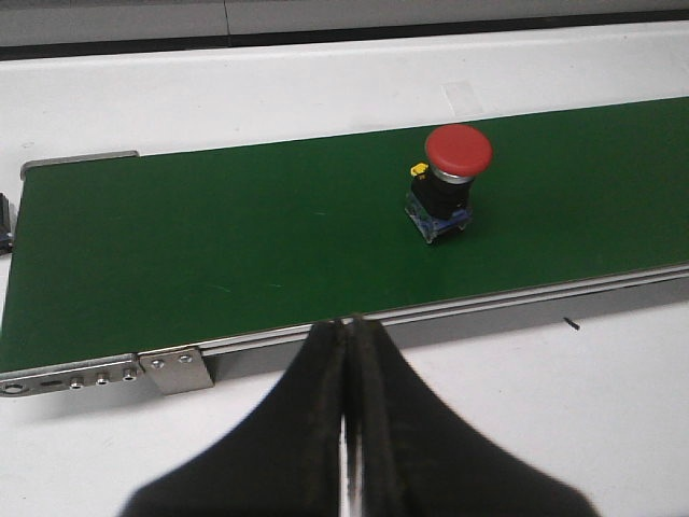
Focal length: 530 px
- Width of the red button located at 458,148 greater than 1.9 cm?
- yes
